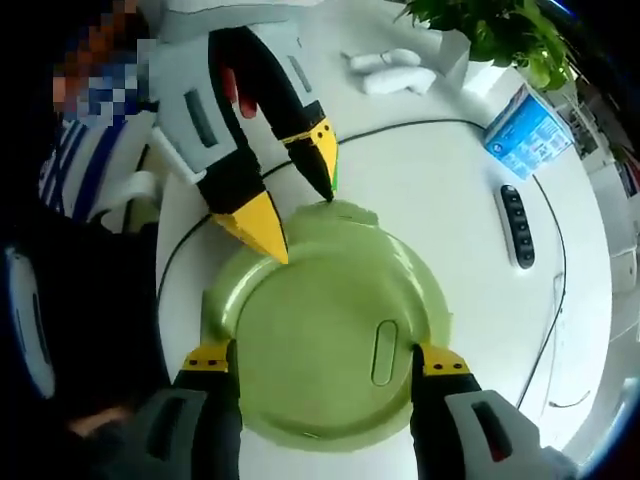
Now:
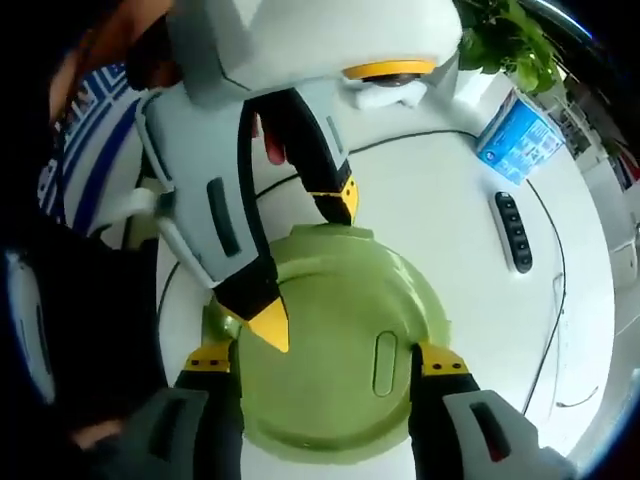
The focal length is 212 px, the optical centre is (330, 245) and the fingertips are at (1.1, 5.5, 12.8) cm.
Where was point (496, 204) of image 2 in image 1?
[501, 197]
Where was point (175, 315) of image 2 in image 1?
[174, 302]
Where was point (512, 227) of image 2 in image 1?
[516, 221]
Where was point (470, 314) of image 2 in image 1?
[471, 306]
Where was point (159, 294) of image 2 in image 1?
[158, 278]
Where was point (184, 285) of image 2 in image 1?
[183, 270]
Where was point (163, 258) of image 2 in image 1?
[163, 243]
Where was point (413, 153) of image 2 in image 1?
[420, 140]
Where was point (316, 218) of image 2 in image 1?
[314, 197]
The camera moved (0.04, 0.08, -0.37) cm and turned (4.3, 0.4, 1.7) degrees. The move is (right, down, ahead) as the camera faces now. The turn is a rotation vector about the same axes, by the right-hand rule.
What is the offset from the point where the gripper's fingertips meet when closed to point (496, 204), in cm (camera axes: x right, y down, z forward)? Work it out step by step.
Match in image 1: (501, 197)
Lens distortion: too large to triangulate
Depth ≈ 22.2 cm
Right of the camera ≈ 22.9 cm
Down from the camera ≈ -5.7 cm
Offset = (right, down, depth) - fingertips = (22.9, -5.7, 22.2) - (1.1, 5.5, 12.8) = (21.8, -11.2, 9.4) cm
Between the fingers? no
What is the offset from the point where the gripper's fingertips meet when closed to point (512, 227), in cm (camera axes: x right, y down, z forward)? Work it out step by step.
Match in image 1: (516, 221)
Lens distortion: too large to triangulate
Depth ≈ 20.6 cm
Right of the camera ≈ 24.5 cm
Down from the camera ≈ -2.5 cm
Offset = (right, down, depth) - fingertips = (24.5, -2.5, 20.6) - (1.1, 5.5, 12.8) = (23.4, -8.0, 7.8) cm
Between the fingers? no
